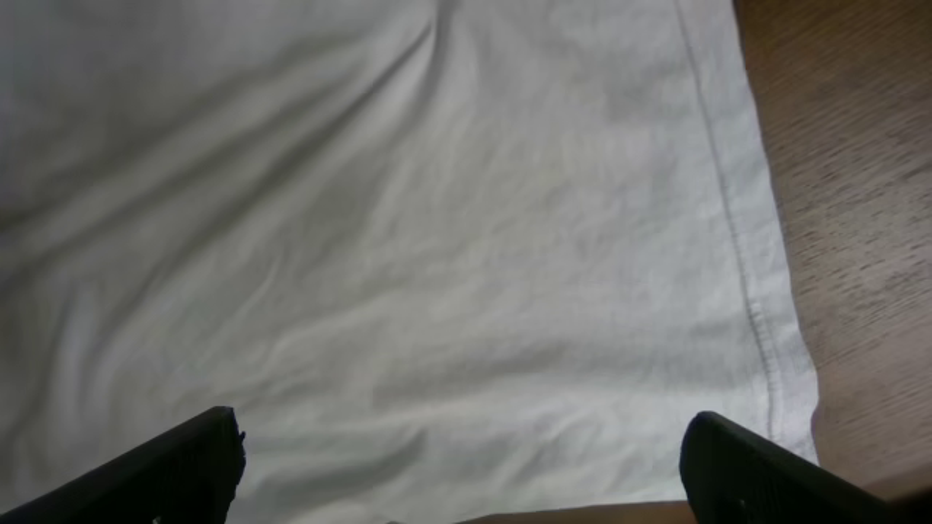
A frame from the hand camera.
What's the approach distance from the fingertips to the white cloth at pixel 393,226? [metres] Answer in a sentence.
The forward offset of the white cloth at pixel 393,226 from the gripper's fingertips along the gripper's axis is 0.151 meters.

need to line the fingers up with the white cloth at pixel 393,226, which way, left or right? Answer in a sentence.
Horizontally, the white cloth at pixel 393,226 is offset from the gripper to the left.

